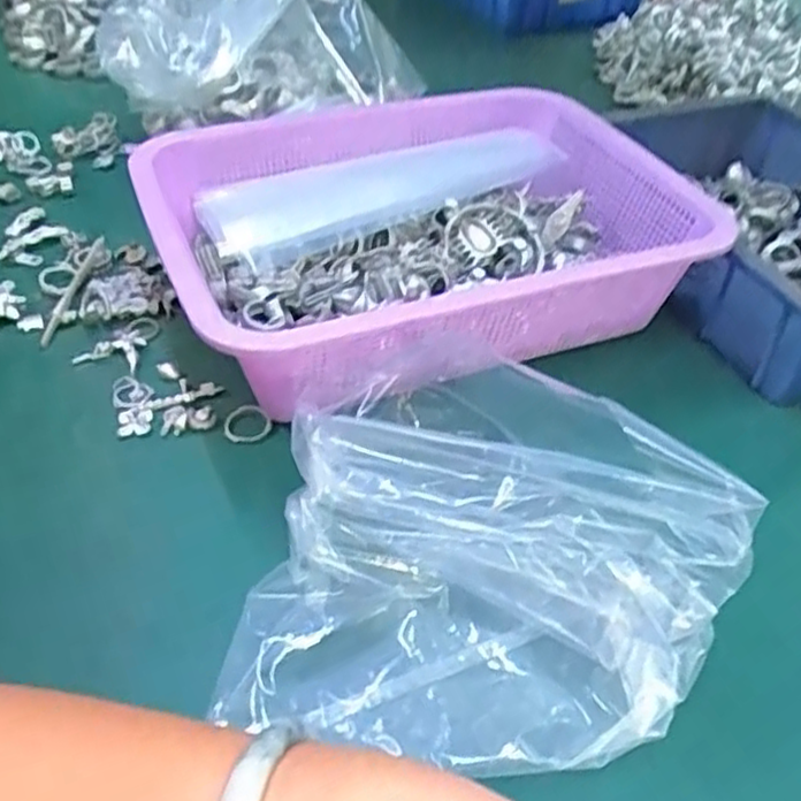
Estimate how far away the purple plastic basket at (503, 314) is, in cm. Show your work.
Edges: (200, 334), (725, 205)
Actual span ≈ 33.0 cm
Span in the image = √((725 − 200)² + (334 − 205)²) = 541 px
Focal length ≈ 810 px
Distance = focal length × actual span ÷ span in the image = 810 × 33.0 ÷ 541 = 49.4 cm
